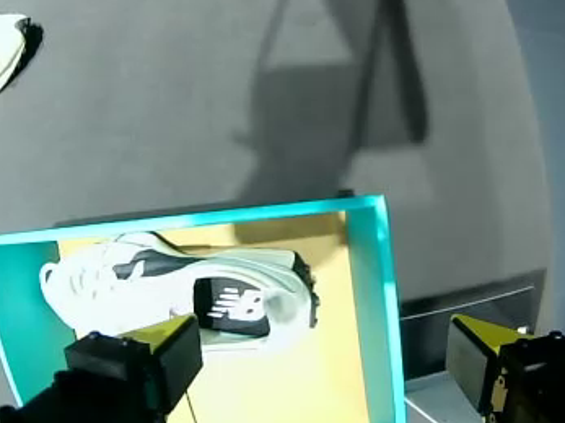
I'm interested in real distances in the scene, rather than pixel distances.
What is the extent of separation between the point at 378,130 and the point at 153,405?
1.133 feet

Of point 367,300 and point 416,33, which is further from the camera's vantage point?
point 416,33

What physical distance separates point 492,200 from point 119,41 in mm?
507

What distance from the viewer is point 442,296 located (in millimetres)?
359

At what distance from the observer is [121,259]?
306 mm

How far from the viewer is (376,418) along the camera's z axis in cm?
30.8

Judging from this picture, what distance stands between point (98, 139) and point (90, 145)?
1.4cm

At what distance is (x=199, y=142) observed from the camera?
36.5cm

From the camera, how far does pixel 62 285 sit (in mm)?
297

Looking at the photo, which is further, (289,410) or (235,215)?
(289,410)

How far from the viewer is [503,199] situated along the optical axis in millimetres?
356

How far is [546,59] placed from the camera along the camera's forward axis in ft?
3.511

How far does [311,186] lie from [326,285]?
106mm

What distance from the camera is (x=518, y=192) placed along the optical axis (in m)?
0.356

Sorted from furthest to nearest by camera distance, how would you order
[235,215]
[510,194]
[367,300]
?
[510,194] → [367,300] → [235,215]

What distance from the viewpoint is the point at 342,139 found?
36.0 centimetres

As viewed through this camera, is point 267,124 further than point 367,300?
Yes

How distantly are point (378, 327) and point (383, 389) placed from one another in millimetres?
62

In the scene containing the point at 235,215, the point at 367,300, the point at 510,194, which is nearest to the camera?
the point at 235,215

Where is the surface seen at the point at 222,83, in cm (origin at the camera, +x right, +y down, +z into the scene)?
(-7.1, -14.1, 36.4)

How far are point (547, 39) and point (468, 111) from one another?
4.455ft

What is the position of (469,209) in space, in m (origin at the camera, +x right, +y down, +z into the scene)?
(0.215, -0.001, 0.357)

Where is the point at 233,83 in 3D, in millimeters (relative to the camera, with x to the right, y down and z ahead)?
(-58, -140, 364)
